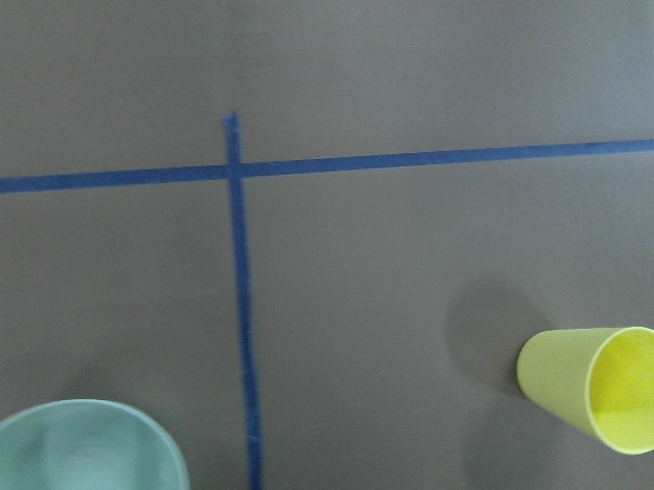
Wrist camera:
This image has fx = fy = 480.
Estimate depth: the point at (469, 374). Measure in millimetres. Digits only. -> 356
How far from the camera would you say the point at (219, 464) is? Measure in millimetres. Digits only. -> 308
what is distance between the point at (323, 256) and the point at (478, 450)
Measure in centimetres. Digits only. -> 18.6
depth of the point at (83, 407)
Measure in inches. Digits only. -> 11.2
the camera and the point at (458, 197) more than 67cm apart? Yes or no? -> No
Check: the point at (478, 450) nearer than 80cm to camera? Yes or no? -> Yes
